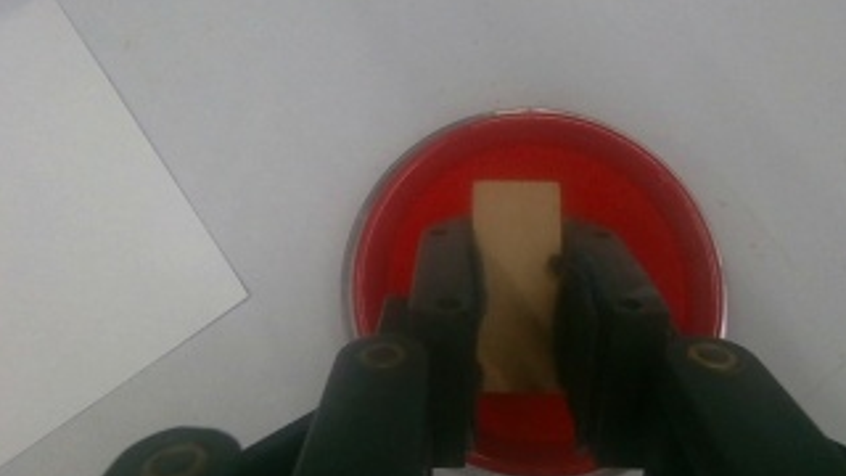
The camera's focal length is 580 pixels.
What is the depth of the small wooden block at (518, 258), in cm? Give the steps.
True span ≈ 3.4 cm
Edge pixels: (518, 183), (518, 390)
Span in the image = 390 − 183 = 207 px
Depth = focal length × true span ÷ span in the image = 580 × 3.4 ÷ 207 = 9.5 cm
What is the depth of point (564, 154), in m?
0.127
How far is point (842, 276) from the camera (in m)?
0.135
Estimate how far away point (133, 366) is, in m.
0.125
